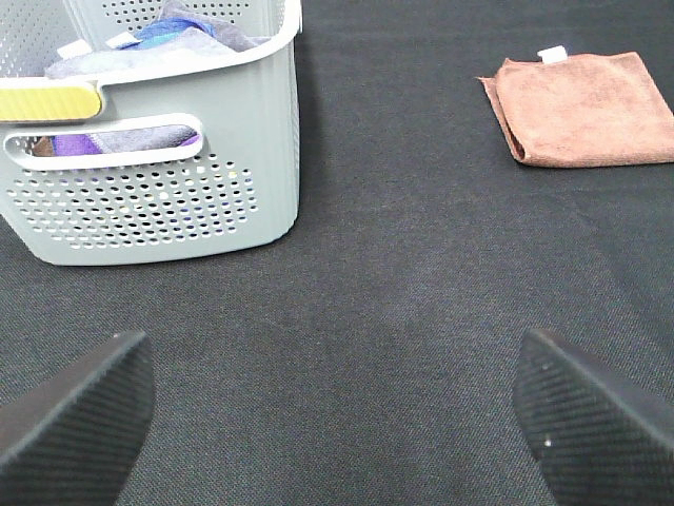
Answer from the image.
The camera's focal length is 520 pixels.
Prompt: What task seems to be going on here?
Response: Probably folding cloths from a basket

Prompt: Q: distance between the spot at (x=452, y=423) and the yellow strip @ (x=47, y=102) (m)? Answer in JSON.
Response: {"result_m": 0.312}

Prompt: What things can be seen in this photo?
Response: A light grey plastic basket with cloths in it, a folded cloth, a dark fabric surface and two gripper fingers are in view.

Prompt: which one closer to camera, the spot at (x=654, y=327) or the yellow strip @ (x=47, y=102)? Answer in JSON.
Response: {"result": "yellow strip @ (x=47, y=102)"}

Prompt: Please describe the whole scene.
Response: A light grey plastic basket with small holes and a yellow piece on its rim stands at the upper left, holding grey, blue and purple cloths. A folded brownish-orange cloth with a white tag lies at the upper right on a dark fabric surface. The dark, ridged fingers of a gripper show at the lower left and lower right.

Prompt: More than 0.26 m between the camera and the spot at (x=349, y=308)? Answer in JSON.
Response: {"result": true}

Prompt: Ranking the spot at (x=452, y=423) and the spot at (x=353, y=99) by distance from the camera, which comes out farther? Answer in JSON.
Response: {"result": "spot at (x=353, y=99)"}

